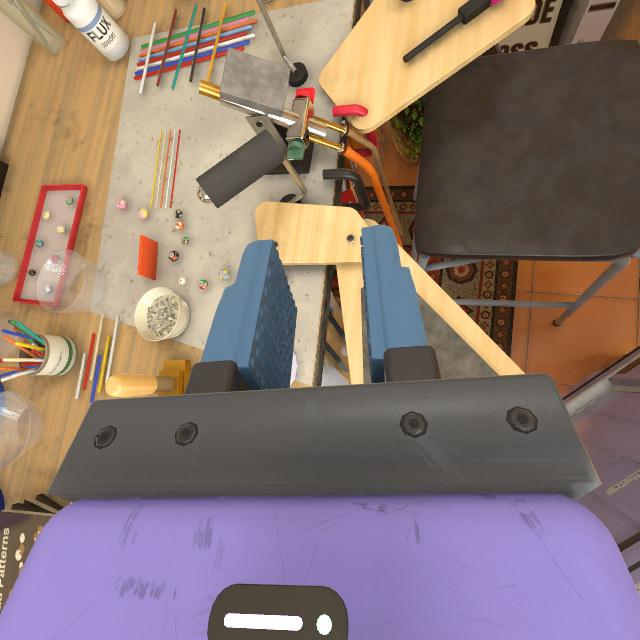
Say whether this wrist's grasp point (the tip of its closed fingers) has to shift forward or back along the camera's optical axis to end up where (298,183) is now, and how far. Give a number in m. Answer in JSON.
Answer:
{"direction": "forward", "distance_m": 0.398}

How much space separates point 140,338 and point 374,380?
661 millimetres

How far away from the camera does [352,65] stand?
58.8 cm

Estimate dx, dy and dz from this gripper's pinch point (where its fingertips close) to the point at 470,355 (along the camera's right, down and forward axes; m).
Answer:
(0.198, 0.064, 0.329)

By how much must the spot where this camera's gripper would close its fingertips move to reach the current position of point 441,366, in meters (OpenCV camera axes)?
(0.162, 0.080, 0.338)

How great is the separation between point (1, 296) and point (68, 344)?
0.273 metres

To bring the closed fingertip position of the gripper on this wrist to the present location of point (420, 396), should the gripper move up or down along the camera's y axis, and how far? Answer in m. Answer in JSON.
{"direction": "down", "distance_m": 0.031}

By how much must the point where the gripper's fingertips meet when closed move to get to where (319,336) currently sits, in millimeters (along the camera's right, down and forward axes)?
(-3, 43, 415)

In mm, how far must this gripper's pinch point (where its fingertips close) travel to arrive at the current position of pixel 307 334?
422

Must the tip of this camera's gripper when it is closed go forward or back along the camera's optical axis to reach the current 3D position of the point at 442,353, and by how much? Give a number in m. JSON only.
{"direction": "forward", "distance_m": 0.340}

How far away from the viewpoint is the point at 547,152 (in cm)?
67.2

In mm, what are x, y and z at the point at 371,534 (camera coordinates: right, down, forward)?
(8, 32, 51)

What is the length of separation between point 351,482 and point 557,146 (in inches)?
33.17

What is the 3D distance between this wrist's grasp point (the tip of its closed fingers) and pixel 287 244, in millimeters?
443

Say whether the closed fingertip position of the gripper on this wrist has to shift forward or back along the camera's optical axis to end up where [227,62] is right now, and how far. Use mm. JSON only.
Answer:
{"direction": "forward", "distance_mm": 325}

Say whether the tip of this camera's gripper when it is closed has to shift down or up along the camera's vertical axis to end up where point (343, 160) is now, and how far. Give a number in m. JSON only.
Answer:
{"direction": "up", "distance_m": 0.261}

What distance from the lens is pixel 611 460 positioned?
24.65 inches

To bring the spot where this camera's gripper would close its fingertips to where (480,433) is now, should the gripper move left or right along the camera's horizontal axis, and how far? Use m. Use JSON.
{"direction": "right", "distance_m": 0.025}

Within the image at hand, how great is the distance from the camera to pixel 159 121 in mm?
721

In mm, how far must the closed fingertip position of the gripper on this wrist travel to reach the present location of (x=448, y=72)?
580
